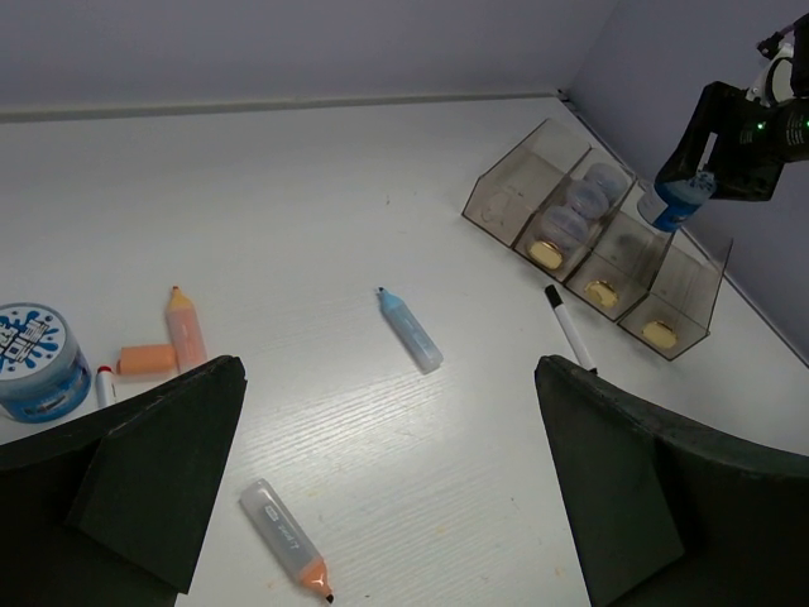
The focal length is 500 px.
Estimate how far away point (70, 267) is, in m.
0.44
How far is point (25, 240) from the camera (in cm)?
44.6
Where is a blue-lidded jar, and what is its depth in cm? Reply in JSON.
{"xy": [46, 382], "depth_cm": 33.0}
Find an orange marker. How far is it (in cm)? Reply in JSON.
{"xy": [181, 315], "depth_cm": 43.3}
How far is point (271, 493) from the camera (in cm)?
37.4
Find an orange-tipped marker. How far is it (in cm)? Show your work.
Position in the image: (293, 549)
Edge pixels: (275, 554), (304, 534)
Size in pixels = sqrt((304 - 275)**2 + (554 - 534)**2) = 35 px
Physical size ~ 2.4 cm
Distance = focal length * physical size / size in pixels = 500 * 2.4 / 35 = 34.3 cm
